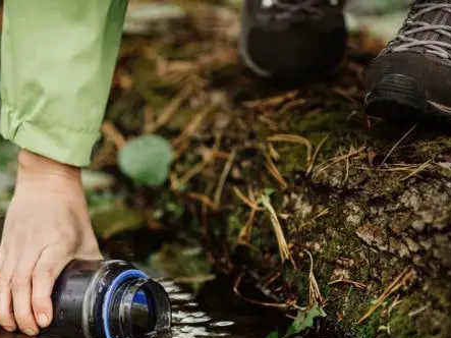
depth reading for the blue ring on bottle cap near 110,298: 1.183 m.
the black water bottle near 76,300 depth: 1.191 m.
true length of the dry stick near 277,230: 0.076 m.
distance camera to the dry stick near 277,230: 1.366 m.
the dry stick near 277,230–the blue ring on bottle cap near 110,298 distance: 0.249 m.
